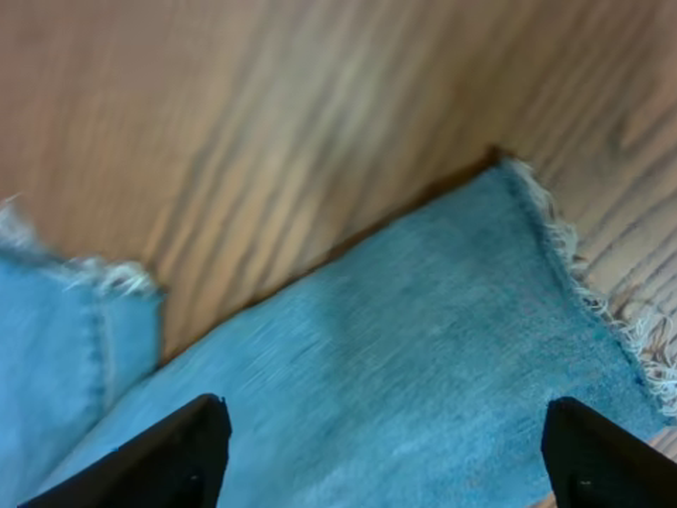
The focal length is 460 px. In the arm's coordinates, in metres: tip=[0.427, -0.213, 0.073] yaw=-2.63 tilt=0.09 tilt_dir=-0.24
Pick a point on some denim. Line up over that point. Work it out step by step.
Denim: pixel (387, 374)
Where the gripper would land: (400, 268)
Error right in the image ≈ -0.006 m
Error up in the image ≈ -0.047 m
Image right, in the arm's axes = (cos(yaw), sin(yaw)) = (cos(-2.63), sin(-2.63)) = (-0.872, -0.490)
Image up, in the arm's axes = (-sin(yaw), cos(yaw)) = (0.490, -0.872)
Move = error right · image right + error up · image up = -0.006 · (-0.872, -0.490) + (-0.047) · (0.490, -0.872) = (-0.018, 0.044) m
New position = tip + move = (0.427, -0.213) + (-0.018, 0.044) = (0.409, -0.169) m
Length of the move = √((-0.018)² + 0.044²) = 0.048 m
Already lined up (within 0.02 m)? 0.048 ≥ 0.02, so no
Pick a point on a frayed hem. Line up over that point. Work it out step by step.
Frayed hem: pixel (645, 332)
Where the gripper would land: (400, 268)
Error right in the image ≈ 0.091 m
Error up in the image ≈ -0.022 m
Image right, in the arm's axes = (cos(yaw), sin(yaw)) = (cos(-2.63), sin(-2.63)) = (-0.872, -0.490)
Image up, in the arm's axes = (-sin(yaw), cos(yaw)) = (0.490, -0.872)
Move = error right · image right + error up · image up = 0.091 · (-0.872, -0.490) + (-0.022) · (0.490, -0.872) = (-0.090, -0.025) m
New position = tip + move = (0.427, -0.213) + (-0.090, -0.025) = (0.337, -0.238) m
Length of the move = √((-0.090)² + (-0.025)²) = 0.093 m
Already lined up (within 0.02 m)? 0.093 ≥ 0.02, so no
